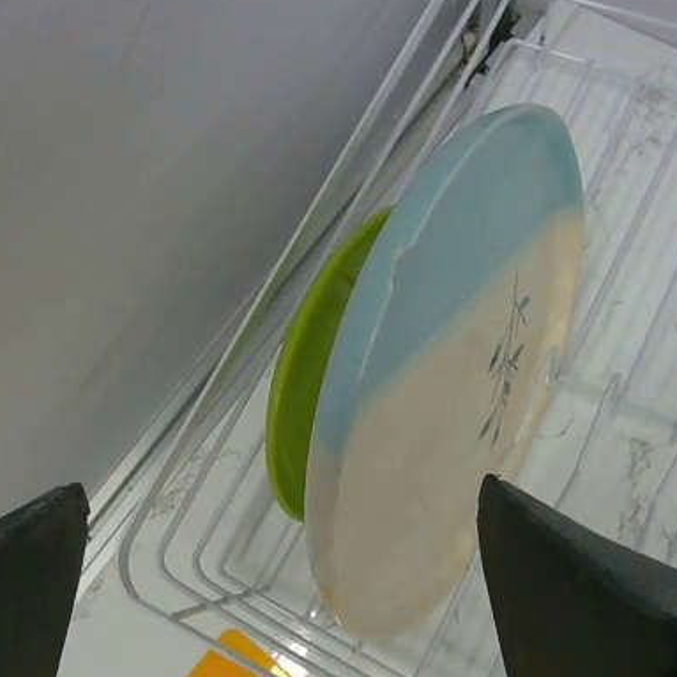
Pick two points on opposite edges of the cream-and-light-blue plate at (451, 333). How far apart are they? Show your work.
Real size ≈ 19.0 cm
Opposite edges: (353, 630), (528, 107)
Size in pixels = sqrt((528 - 353)^2 + (630 - 107)^2) = 552 px
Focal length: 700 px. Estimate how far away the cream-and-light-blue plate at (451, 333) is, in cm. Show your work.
Distance from the camera = focal length * real size / size in pixels = 700 * 19.0 / 552 = 24.1 cm
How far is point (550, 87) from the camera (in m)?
0.43
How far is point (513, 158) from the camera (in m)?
0.23
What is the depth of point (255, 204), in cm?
39.6
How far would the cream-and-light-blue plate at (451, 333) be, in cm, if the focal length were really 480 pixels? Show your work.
Distance from the camera = focal length * real size / size in pixels = 480 * 19.0 / 552 = 16.5 cm
